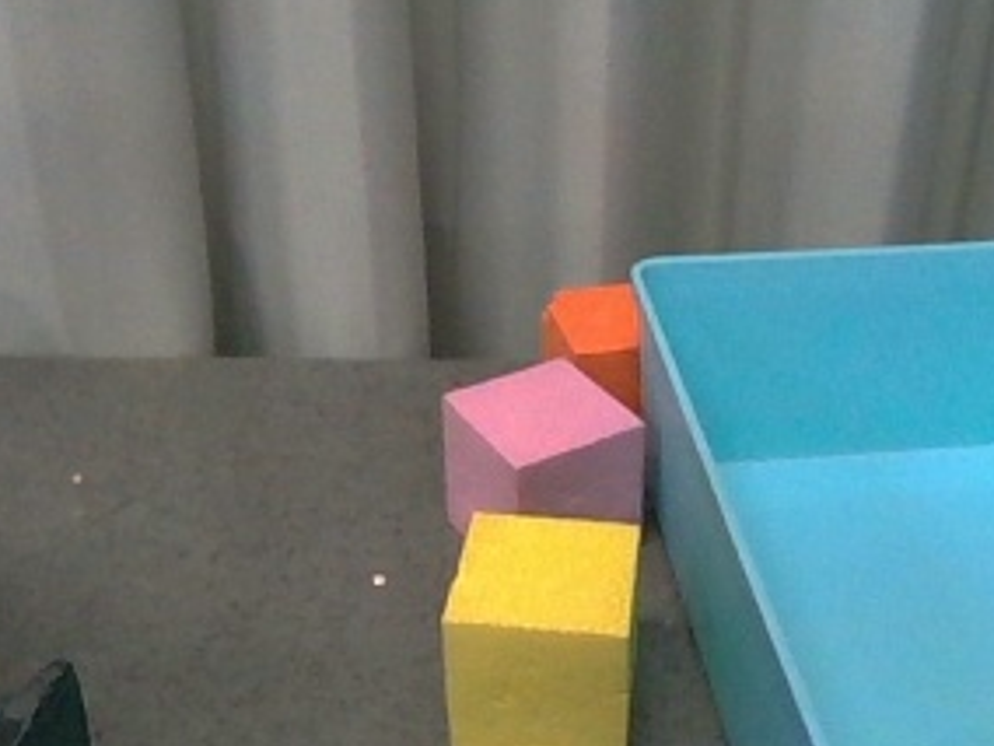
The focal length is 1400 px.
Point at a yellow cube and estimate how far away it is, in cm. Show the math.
Location: (540, 614)
Endpoints: (441, 635), (633, 650)
Size in pixels = √((633 - 441)² + (650 - 635)²) = 193 px
True size ≈ 6.0 cm
Distance = focal length × true size / size in pixels = 1400 × 6.0 / 193 = 43.5 cm
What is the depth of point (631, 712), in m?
0.487
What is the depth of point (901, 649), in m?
0.514
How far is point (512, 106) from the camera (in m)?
0.695
